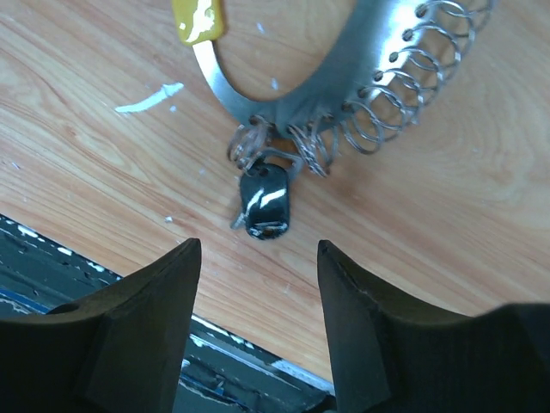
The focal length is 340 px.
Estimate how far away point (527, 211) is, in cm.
15.3
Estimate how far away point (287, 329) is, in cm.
21.2
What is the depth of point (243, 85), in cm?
13.8
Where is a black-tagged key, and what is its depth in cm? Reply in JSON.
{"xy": [264, 185], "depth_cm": 15.3}
